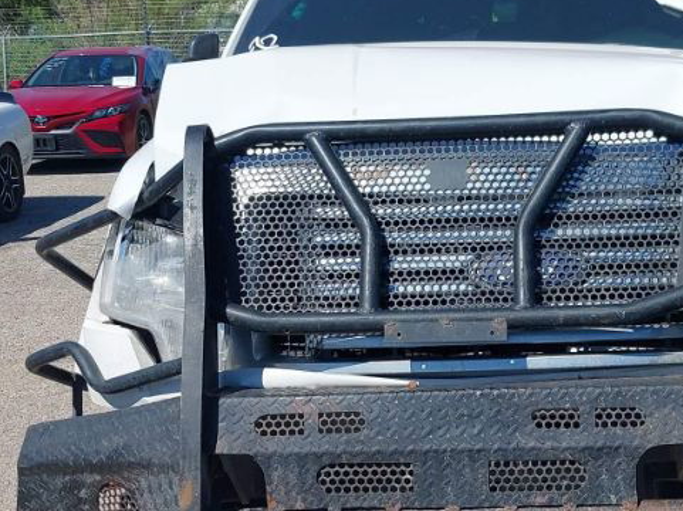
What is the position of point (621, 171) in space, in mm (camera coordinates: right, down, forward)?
(617, -187, 2842)

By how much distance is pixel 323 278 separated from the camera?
2.92 meters

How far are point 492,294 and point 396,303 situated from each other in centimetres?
21

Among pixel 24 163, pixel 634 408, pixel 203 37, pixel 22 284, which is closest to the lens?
pixel 634 408

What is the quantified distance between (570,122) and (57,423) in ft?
4.43

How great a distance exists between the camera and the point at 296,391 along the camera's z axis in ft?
9.16

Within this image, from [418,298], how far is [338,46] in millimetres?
1351

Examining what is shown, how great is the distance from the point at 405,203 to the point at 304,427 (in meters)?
0.54

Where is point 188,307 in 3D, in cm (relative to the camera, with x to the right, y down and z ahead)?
(-33, 11, 285)

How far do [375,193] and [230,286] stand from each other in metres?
0.38

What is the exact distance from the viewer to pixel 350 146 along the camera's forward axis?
2926 millimetres

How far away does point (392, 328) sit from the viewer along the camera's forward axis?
2779 millimetres

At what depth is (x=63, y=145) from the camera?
15.8m

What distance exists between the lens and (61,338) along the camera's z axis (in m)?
7.56

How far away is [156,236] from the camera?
3.11m

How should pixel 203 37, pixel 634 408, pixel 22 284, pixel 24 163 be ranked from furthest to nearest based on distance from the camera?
pixel 24 163 → pixel 22 284 → pixel 203 37 → pixel 634 408

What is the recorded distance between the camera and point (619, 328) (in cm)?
280

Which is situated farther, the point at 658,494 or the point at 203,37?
the point at 203,37

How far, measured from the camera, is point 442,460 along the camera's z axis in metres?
2.69

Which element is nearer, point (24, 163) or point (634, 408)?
point (634, 408)

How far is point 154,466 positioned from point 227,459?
0.16 meters

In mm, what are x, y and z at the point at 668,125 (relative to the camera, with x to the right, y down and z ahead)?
(703, -281, 2767)

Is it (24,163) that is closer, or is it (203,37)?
(203,37)
